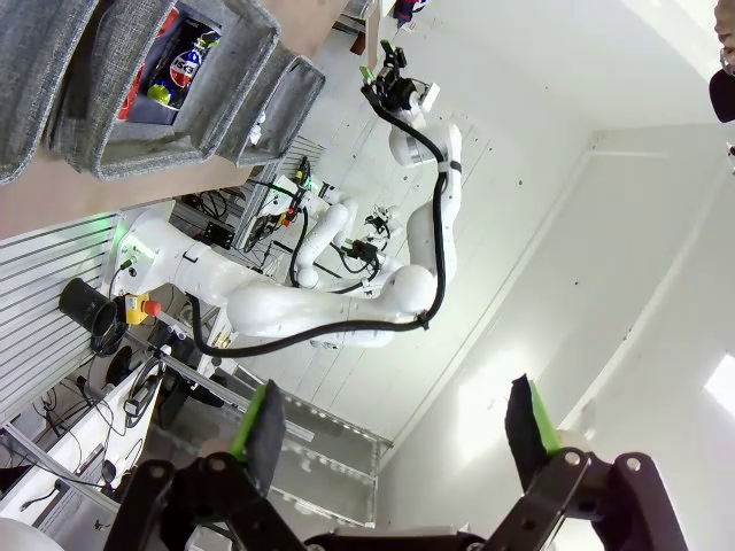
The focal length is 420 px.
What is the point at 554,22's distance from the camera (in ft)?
6.417

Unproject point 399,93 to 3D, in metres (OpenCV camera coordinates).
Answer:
(0.061, -0.441, 0.910)

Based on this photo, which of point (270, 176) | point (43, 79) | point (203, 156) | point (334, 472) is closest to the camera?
point (43, 79)

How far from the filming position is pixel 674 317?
65.34 inches

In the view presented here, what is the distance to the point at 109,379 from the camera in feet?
7.341

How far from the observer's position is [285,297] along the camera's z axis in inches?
32.78

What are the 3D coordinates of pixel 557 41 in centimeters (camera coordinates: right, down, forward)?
(118.4, -153.8, 217.8)

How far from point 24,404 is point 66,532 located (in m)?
0.452

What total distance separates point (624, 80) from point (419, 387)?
10.970 feet

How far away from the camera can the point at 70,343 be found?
0.756m

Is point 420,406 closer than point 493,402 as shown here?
No

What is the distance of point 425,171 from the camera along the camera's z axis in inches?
138.15

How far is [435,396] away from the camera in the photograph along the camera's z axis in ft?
13.529

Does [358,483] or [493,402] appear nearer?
[493,402]

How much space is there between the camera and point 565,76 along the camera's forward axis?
261.6cm

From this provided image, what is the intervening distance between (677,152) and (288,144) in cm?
248.7

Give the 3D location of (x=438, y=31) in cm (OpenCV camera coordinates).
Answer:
(55.4, -212.5, 307.1)

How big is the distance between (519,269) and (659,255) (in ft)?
5.764

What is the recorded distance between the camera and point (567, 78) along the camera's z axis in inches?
103.38

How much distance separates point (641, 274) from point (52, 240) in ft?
8.355

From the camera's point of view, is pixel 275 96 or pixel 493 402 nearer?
pixel 275 96

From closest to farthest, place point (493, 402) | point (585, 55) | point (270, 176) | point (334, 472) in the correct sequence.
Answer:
point (270, 176) → point (585, 55) → point (493, 402) → point (334, 472)

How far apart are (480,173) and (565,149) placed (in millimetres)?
829
